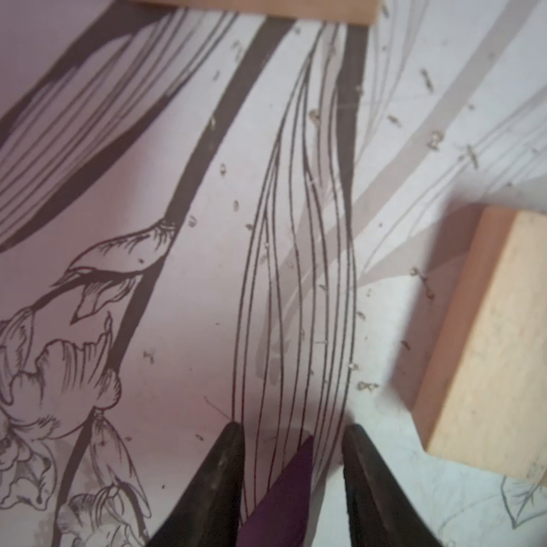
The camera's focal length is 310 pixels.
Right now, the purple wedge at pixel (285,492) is 1.4 centimetres from the gripper tips.
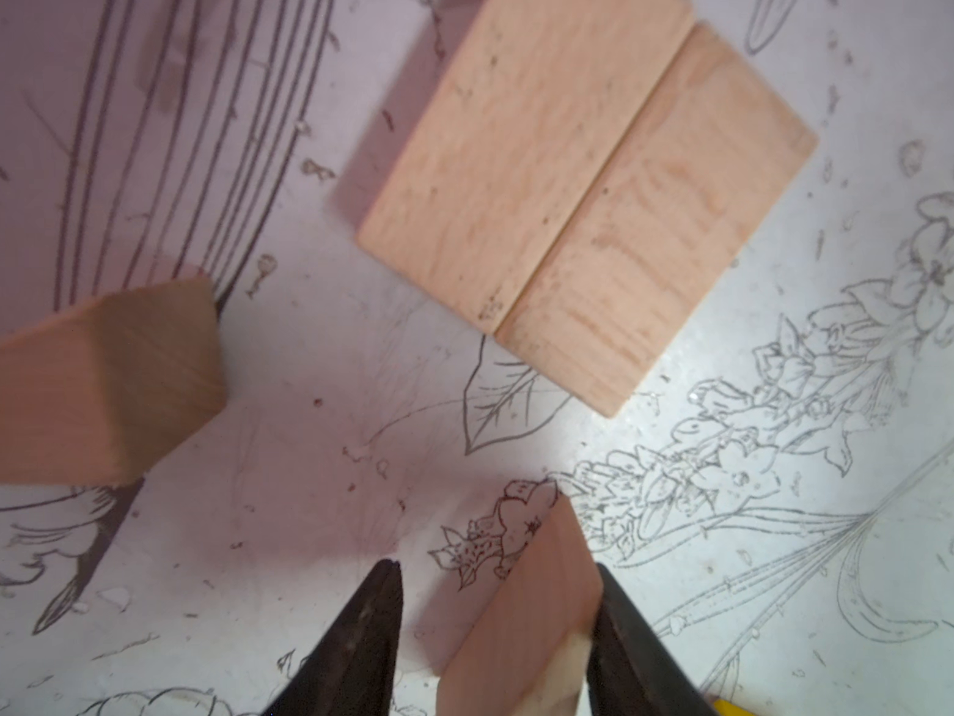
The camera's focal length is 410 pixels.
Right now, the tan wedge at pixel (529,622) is 1.0 centimetres from the gripper tips.
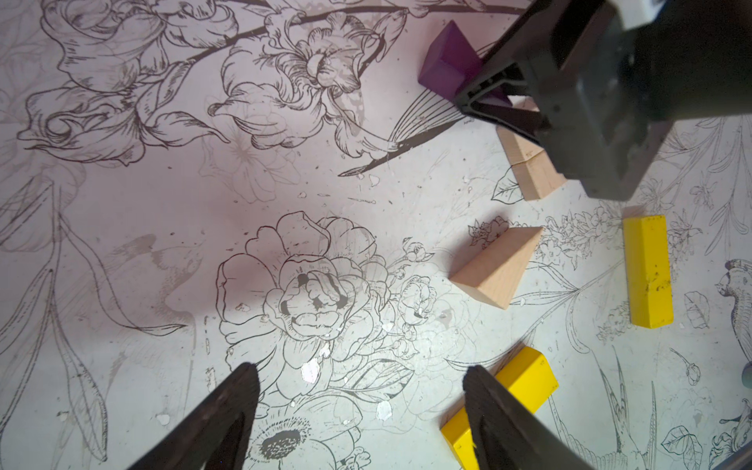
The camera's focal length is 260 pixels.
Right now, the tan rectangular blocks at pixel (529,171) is 18.2 centimetres from the gripper tips.
